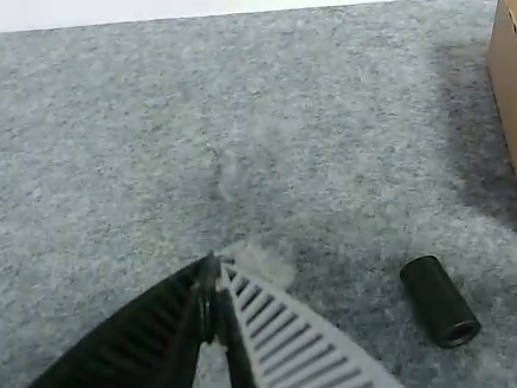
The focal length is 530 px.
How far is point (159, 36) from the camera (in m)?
0.433
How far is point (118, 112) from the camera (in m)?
0.360
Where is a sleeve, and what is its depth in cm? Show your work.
Location: (440, 303)
Edge pixels: (417, 315), (458, 289)
Span in the image = √((458 − 417)² + (315 − 289)²) = 49 px
Actual span ≈ 1.9 cm
Depth = focal length × actual span ÷ span in the image = 530 × 1.9 ÷ 49 = 20.6 cm
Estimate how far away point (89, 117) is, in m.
0.360
